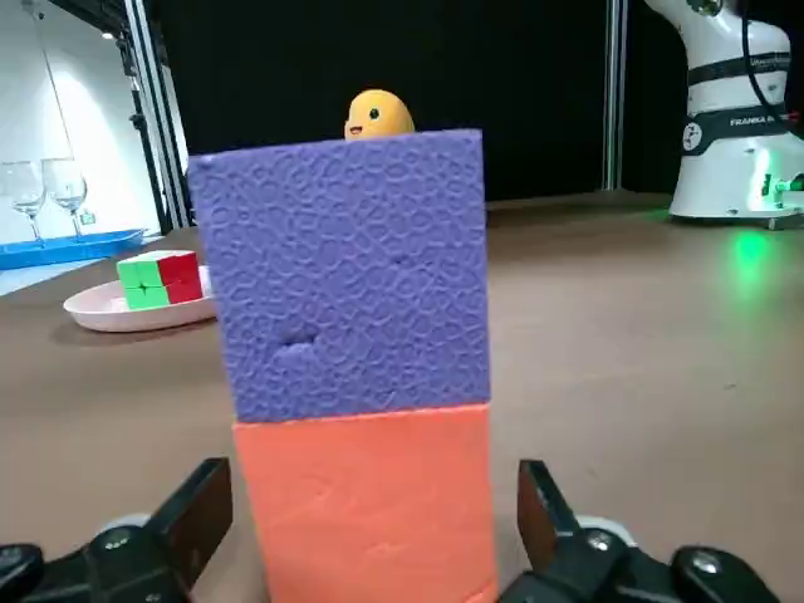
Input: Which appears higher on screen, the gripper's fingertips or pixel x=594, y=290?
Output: pixel x=594, y=290
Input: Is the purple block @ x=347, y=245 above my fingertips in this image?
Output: yes
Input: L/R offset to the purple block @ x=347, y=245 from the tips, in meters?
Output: left 0.003 meters
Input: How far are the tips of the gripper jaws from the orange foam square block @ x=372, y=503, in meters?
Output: approximately 0.040 meters
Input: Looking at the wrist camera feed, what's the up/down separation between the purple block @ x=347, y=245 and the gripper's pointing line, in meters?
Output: up 0.070 meters
